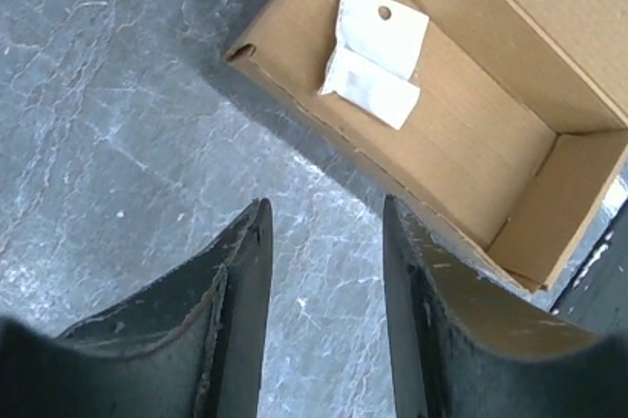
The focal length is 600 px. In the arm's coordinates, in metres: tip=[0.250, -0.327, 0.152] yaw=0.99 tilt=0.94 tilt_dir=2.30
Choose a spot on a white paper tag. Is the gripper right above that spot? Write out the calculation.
White paper tag: pixel (380, 32)
Spot straight below the gripper: (227, 188)
Error right in the image: about 0.076 m
Error up in the image: about 0.076 m
Image right, in the arm's axes = (cos(yaw), sin(yaw)) = (cos(0.99), sin(0.99)) = (0.549, 0.836)
Image up, in the arm's axes = (-sin(yaw), cos(yaw)) = (-0.836, 0.549)
Move = error right * image right + error up * image up = 0.076 * (0.549, 0.836) + 0.076 * (-0.836, 0.549) = (-0.022, 0.105) m
New position = tip + move = (0.250, -0.327) + (-0.022, 0.105) = (0.228, -0.222) m
Length of the move = sqrt((-0.022)^2 + 0.105^2) = 0.107 m
Lined up (within 0.02 m)? 0.107 >= 0.02, so no
